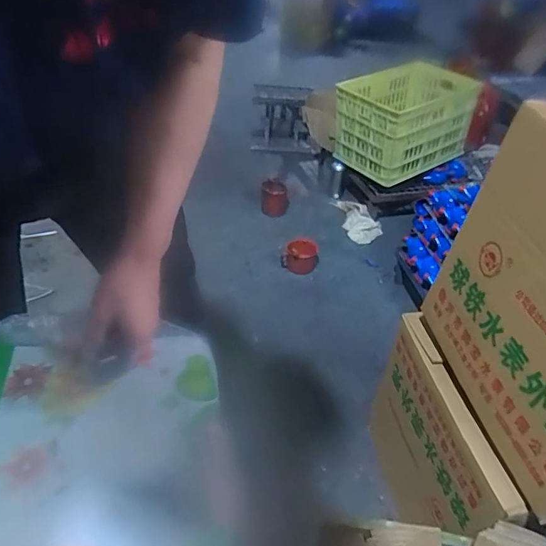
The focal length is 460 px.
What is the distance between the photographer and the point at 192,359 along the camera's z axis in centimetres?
59.7

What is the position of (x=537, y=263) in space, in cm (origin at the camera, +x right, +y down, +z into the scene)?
(33.0, -1.2, 54.9)

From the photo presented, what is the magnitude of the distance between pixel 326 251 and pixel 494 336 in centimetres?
108.6

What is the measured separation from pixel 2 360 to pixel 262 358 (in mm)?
847

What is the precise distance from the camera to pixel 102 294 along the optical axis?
0.456m

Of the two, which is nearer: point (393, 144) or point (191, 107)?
point (191, 107)

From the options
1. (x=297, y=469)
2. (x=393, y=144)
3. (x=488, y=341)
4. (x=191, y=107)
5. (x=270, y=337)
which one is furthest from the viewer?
(x=393, y=144)

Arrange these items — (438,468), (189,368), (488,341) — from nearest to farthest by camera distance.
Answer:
(189,368)
(488,341)
(438,468)

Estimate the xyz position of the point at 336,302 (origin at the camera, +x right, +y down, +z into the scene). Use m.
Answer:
(0.211, 0.099, 1.501)

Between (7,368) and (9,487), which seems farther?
(7,368)

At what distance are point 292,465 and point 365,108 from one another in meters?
1.258

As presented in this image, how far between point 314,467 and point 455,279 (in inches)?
23.53

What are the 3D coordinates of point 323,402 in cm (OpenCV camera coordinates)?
(13.8, 35.2, 122.1)

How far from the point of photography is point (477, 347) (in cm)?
67.4

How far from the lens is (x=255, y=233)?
5.868 feet

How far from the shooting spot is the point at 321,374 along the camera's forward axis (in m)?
1.299

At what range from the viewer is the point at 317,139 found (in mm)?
2074

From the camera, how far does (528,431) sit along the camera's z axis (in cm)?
58.0

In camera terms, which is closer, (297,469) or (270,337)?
(297,469)

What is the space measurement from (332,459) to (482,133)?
2.132 m

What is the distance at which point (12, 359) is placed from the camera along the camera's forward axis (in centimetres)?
56.9

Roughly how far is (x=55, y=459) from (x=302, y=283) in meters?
1.140

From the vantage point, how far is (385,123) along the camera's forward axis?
159.3cm
